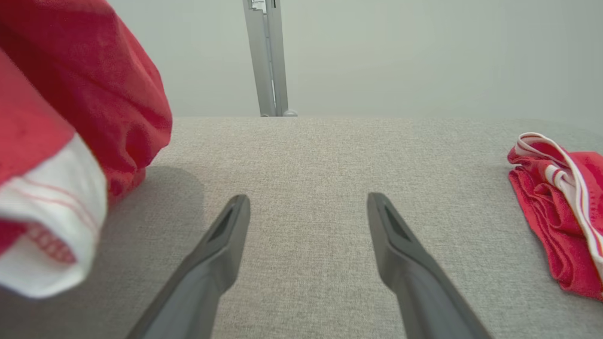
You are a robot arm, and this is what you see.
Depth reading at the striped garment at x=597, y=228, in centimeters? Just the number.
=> 19.2
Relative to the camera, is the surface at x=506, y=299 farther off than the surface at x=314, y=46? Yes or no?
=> No.
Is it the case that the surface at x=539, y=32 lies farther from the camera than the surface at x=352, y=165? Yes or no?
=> Yes.
